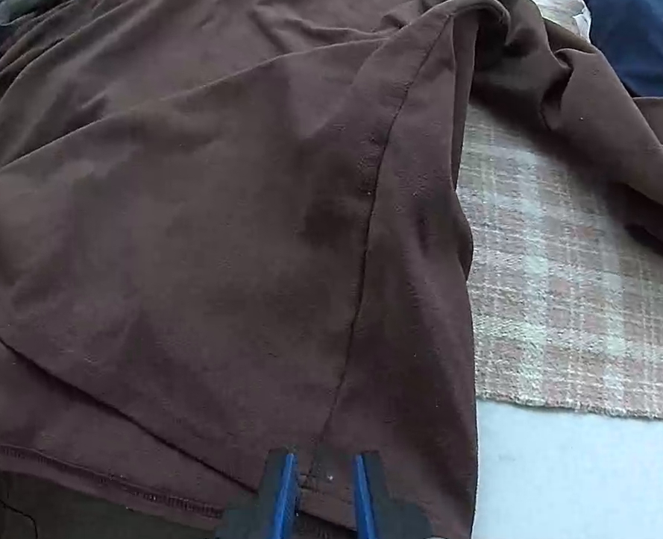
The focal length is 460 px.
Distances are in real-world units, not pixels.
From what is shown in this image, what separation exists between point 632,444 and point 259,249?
209 mm

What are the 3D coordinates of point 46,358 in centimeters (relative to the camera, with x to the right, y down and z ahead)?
(-13.2, 3.6, 18.1)

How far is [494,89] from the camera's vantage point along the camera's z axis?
272 millimetres

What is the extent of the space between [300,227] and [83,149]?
0.472 ft

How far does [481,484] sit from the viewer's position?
179 mm

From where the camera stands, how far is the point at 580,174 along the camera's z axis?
9.88 inches

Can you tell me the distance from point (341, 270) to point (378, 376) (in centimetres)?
4.9

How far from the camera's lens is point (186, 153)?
0.793ft

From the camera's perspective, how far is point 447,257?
197 mm

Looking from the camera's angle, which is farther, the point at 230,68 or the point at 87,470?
the point at 230,68

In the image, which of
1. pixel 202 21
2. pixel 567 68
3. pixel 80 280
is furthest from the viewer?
pixel 202 21

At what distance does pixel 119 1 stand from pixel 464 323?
0.401m

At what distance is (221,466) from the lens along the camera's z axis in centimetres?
17.0

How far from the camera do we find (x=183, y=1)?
1.069 feet

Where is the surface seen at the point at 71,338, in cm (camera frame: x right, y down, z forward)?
(-12.0, 2.8, 18.8)

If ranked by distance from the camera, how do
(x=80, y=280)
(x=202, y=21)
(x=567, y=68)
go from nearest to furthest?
(x=80, y=280), (x=567, y=68), (x=202, y=21)

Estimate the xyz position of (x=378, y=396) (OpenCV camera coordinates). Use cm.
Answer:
(1.9, 5.1, 18.2)

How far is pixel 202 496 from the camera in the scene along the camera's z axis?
163mm

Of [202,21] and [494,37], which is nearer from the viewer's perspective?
[494,37]

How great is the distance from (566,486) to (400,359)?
4.01 inches

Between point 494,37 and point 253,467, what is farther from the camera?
point 494,37

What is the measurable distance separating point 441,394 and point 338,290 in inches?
2.51

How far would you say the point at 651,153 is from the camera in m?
0.197
